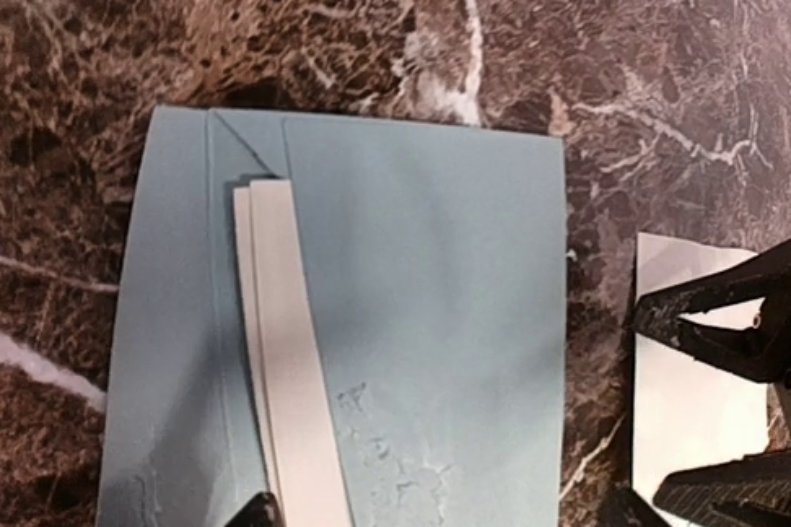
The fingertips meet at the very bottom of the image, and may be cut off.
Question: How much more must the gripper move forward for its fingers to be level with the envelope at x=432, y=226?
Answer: Close to 6.6 centimetres.

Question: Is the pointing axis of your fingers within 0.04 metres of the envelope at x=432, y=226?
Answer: yes

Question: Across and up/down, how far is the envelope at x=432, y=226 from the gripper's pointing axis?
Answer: It's 0.2 centimetres left and 2.8 centimetres up.

